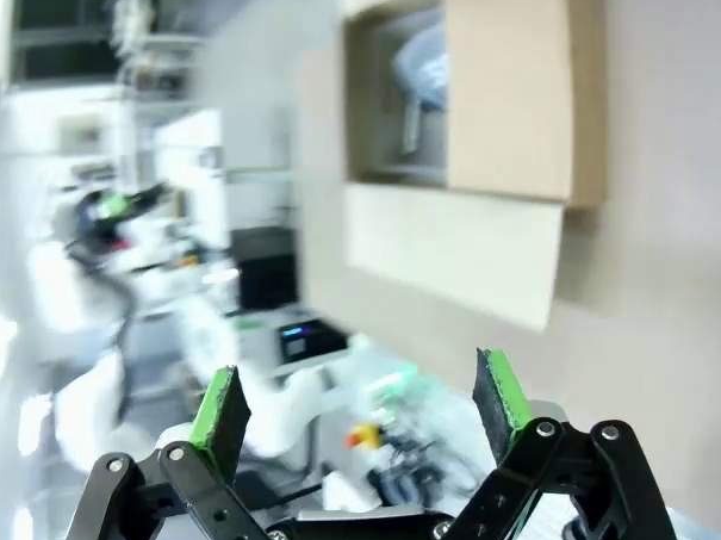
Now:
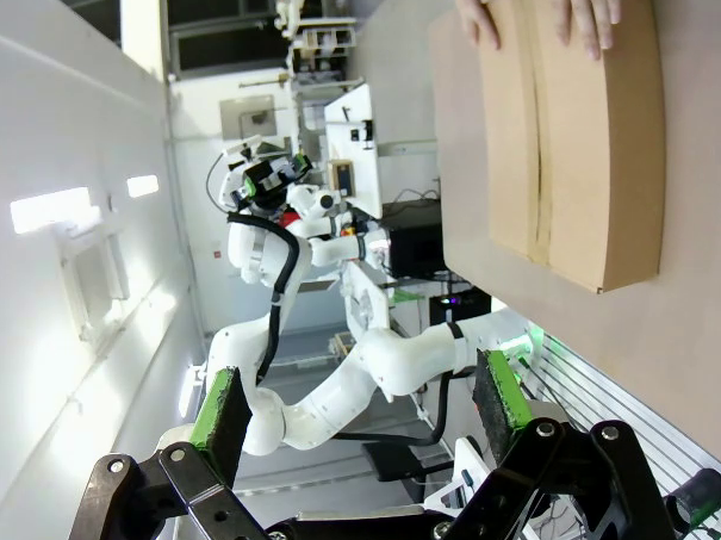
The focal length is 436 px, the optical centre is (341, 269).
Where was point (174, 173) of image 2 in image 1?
[8, 191]
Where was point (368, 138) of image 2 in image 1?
[217, 166]
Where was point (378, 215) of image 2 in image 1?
[224, 244]
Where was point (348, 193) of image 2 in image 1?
[191, 221]
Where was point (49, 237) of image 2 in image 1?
out of view
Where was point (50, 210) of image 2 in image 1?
out of view
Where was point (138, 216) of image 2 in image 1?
out of view
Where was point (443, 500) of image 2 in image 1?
hidden
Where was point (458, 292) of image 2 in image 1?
[301, 322]
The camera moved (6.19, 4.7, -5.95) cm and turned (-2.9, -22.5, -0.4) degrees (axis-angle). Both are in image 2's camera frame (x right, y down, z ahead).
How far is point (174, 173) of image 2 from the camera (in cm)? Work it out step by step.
Same point in image 1: (8, 191)
Lens distortion: too large to triangulate
Estimated depth ~ 543.4 cm
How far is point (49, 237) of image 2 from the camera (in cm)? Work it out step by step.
Same point in image 1: out of view, so can't triangulate
Estimated depth ~ 212.4 cm
